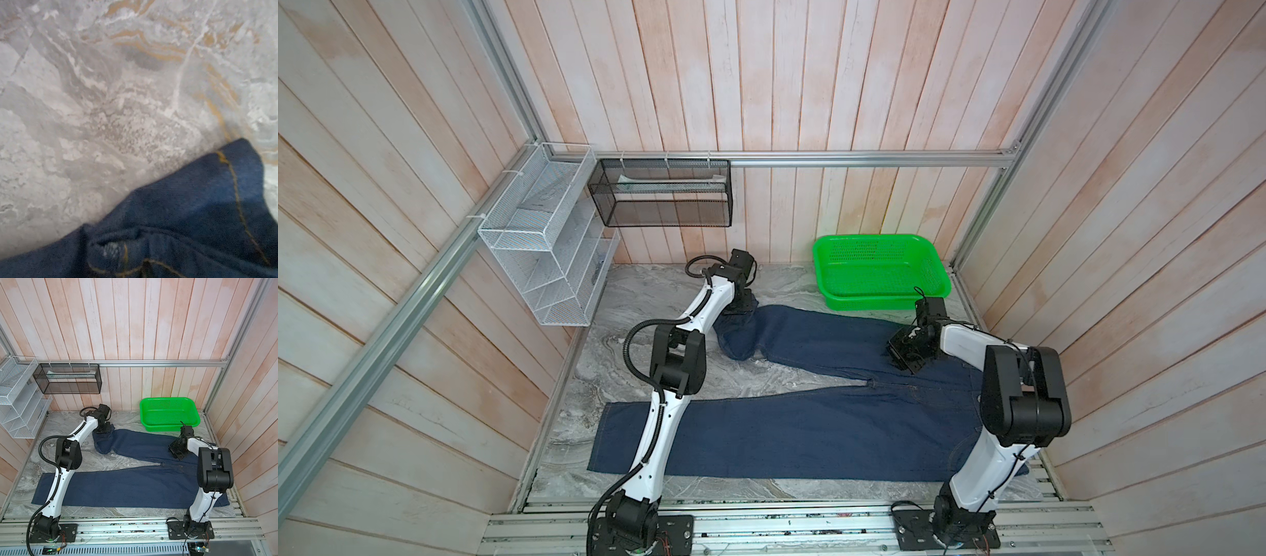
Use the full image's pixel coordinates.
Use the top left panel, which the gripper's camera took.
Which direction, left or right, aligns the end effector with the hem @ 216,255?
right
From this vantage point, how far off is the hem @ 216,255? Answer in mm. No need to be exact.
approx. 89 mm
